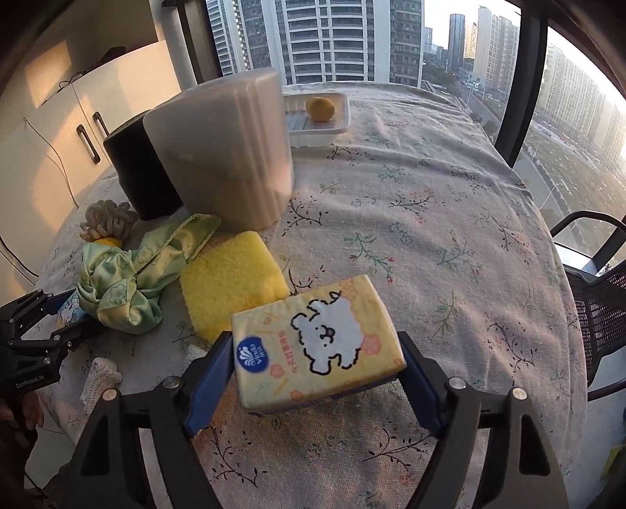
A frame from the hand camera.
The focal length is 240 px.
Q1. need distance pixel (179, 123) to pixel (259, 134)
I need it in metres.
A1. Approximately 0.061 metres.

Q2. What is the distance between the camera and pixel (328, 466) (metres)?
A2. Roughly 0.103 metres.

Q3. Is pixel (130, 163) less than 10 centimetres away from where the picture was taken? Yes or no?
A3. no

